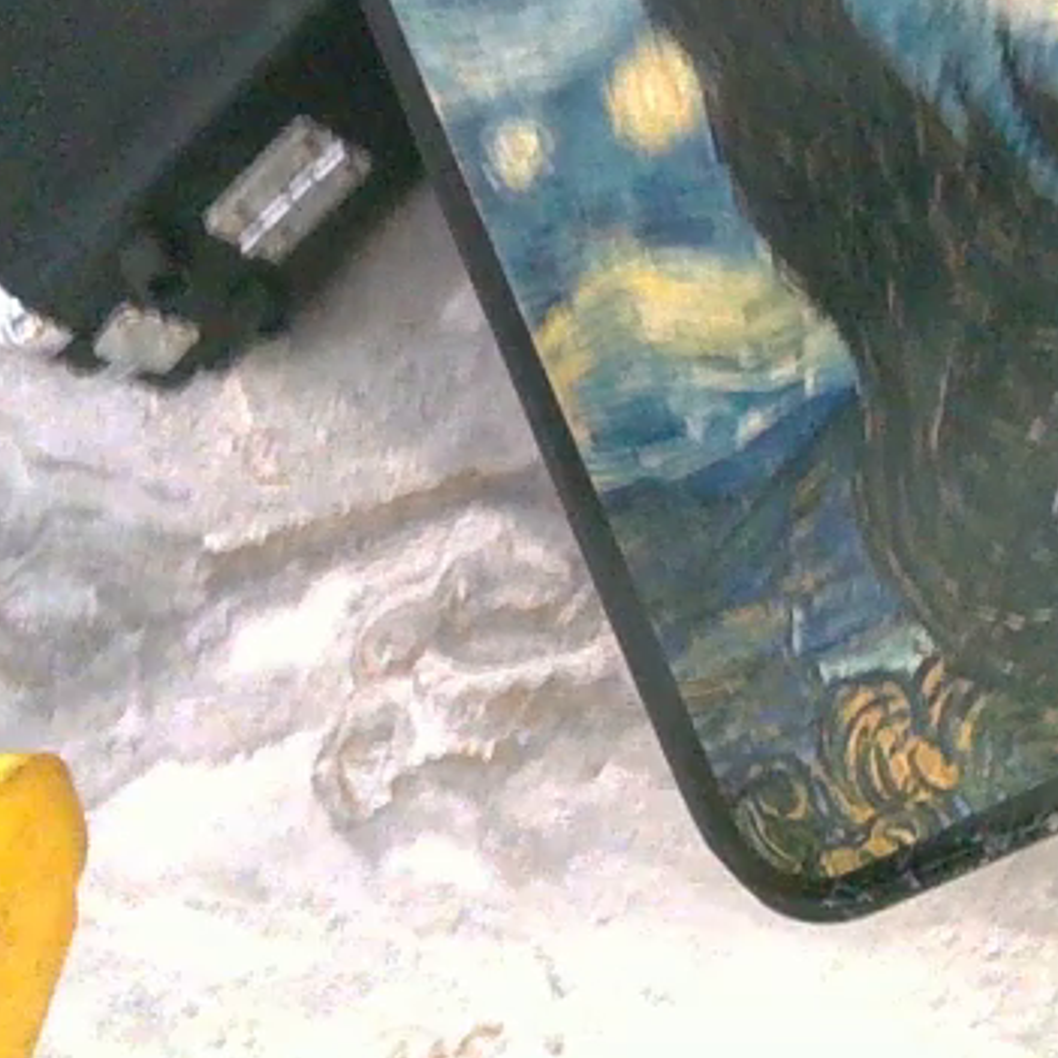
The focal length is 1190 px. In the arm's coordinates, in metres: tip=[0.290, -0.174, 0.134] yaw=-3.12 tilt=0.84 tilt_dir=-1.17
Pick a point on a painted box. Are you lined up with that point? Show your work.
Painted box: at (1020, 248)
Going straight down, the gripper lands at: (785, 790)
Error right in the image ≈ 0.030 m
Error up in the image ≈ 0.057 m
Image right, in the arm's axes = (cos(yaw), sin(yaw)) = (cos(-3.12), sin(-3.12)) = (-1.000, -0.022)
Image up, in the arm's axes = (-sin(yaw), cos(yaw)) = (0.022, -1.000)
Move = error right × image right + error up × image up = 0.030 × (-1.000, -0.022) + 0.057 × (0.022, -1.000) = (-0.029, -0.058) m
Goal = tip + move = (0.290, -0.174) + (-0.029, -0.058) = (0.261, -0.232) m
Length of the move = √((-0.029)² + (-0.058)²) = 0.065 m
Lined up (within 0.02 m)? 0.065 ≥ 0.02, so no
